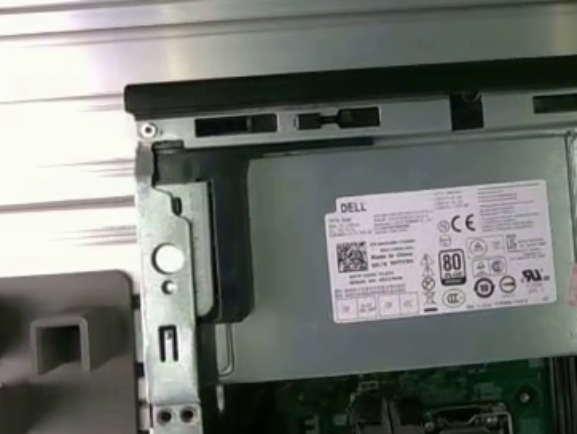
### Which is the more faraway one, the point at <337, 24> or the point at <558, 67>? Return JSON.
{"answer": "point at <337, 24>"}

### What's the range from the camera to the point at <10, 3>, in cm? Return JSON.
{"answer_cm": 38.2}

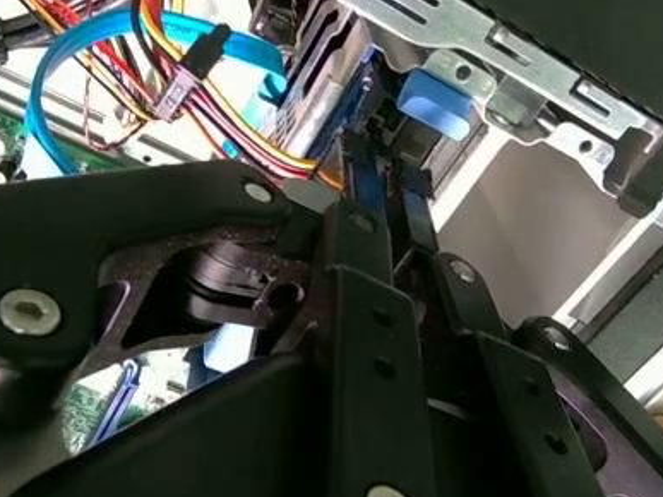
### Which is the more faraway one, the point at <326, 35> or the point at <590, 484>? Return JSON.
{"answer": "point at <326, 35>"}

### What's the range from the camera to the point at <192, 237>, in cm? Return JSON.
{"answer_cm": 9.7}

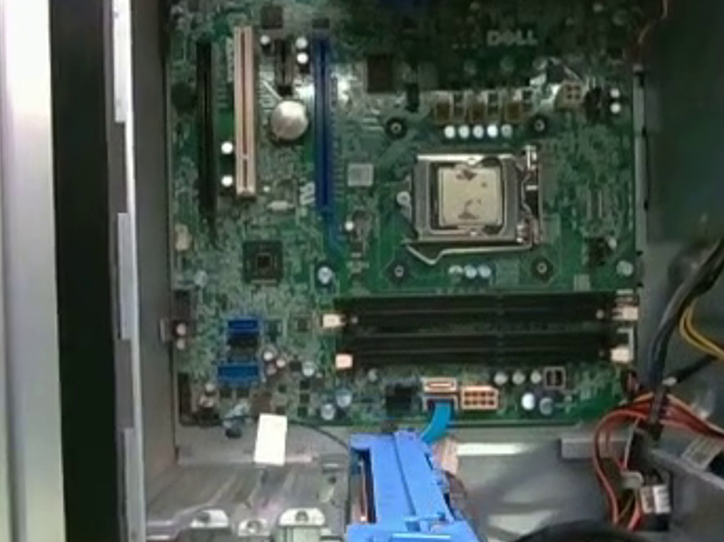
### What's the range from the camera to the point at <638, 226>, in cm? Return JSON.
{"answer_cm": 45.0}

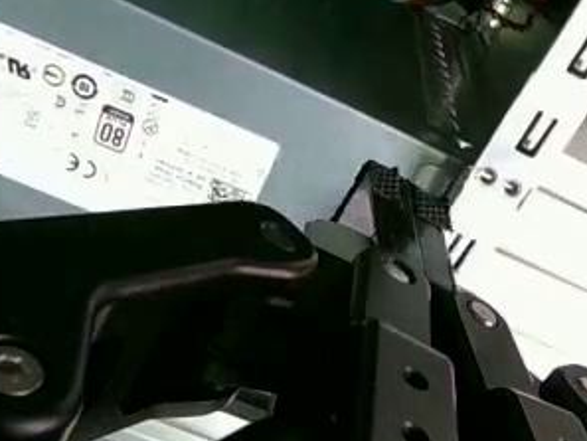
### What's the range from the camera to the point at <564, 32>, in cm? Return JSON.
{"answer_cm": 17.3}

